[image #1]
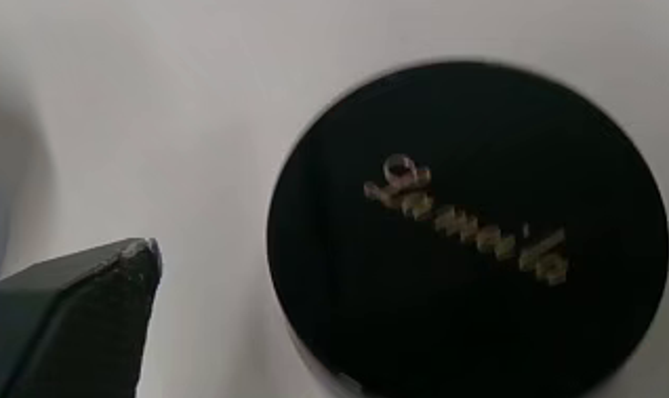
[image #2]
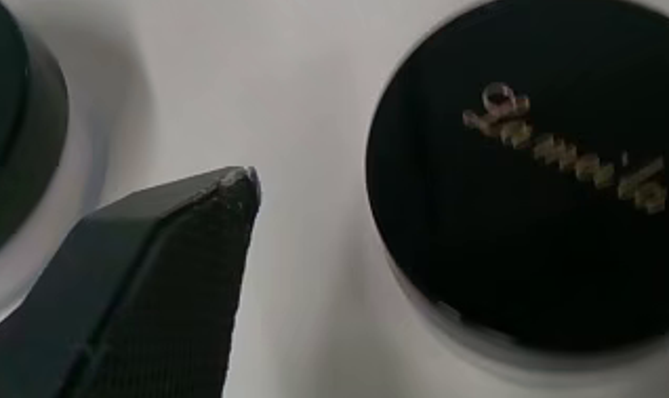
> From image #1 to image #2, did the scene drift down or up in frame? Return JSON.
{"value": "up"}
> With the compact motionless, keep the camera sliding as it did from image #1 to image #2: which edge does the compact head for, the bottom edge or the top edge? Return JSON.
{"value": "the top edge"}
